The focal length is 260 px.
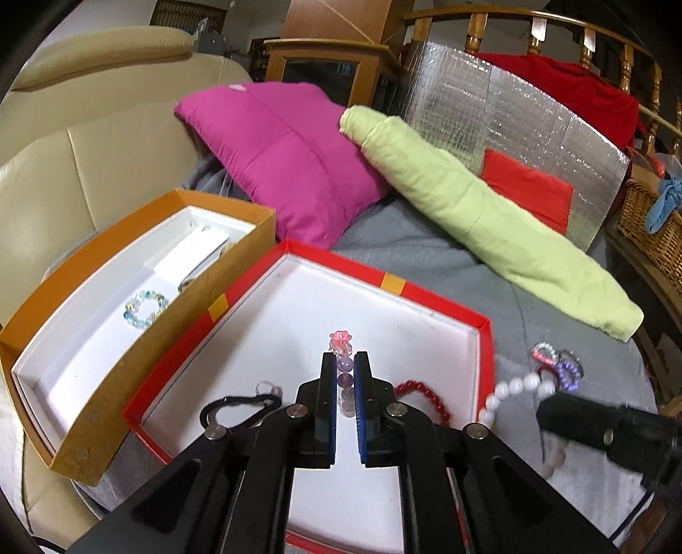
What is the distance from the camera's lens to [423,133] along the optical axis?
0.837 metres

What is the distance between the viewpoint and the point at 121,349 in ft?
0.599

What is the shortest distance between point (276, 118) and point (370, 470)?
0.466m

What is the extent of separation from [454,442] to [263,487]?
0.189 feet

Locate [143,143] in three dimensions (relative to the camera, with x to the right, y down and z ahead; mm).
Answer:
(-329, -249, 290)

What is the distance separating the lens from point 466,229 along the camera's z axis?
40.2 cm

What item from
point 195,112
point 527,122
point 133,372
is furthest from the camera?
point 527,122

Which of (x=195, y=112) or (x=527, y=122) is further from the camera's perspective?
(x=527, y=122)

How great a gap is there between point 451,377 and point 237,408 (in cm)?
19.7

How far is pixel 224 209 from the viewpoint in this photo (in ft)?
1.051

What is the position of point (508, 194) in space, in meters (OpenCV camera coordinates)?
(0.607, -0.356, 0.759)

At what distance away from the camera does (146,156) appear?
29.9 cm

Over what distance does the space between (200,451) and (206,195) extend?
0.357 metres

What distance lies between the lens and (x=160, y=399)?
16.8 cm

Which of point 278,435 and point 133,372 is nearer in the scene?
point 278,435

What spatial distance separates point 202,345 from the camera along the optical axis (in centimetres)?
21.4

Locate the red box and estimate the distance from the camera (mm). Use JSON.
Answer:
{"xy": [431, 296], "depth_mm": 280}

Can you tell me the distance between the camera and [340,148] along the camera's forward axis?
39.0 centimetres

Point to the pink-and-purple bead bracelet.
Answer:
[343,362]
